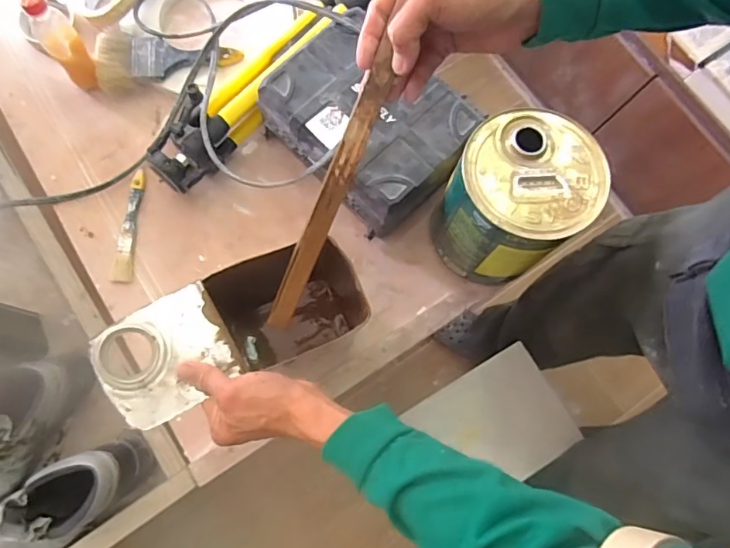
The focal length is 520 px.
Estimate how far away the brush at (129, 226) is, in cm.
76.5
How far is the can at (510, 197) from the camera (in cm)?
66.4
